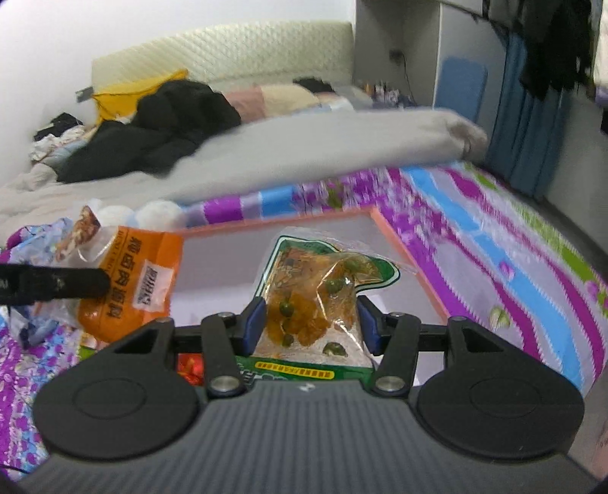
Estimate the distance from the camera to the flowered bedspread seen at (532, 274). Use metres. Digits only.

0.414

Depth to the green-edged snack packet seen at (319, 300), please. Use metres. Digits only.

0.136

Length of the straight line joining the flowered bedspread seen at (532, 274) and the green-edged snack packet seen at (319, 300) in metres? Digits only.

0.511

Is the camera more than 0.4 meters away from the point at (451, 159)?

Yes

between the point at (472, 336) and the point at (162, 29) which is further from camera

point at (162, 29)

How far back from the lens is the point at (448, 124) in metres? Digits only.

0.811

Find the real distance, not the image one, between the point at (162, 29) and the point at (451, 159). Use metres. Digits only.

1.875

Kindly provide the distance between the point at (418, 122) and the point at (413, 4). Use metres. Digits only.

1.411

